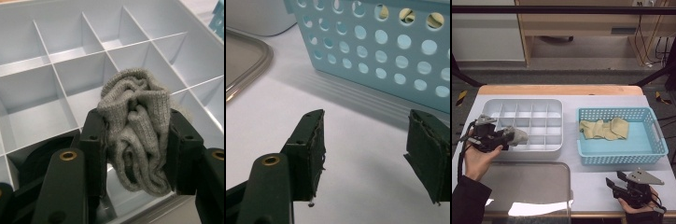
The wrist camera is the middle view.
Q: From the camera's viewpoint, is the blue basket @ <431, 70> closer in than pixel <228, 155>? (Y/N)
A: Y.
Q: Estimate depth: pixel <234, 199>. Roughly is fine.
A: 6 cm.
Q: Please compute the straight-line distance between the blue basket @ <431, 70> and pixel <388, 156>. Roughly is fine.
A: 6 cm.
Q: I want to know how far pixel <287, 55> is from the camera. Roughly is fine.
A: 22 cm.
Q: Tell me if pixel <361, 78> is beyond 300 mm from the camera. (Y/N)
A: N.
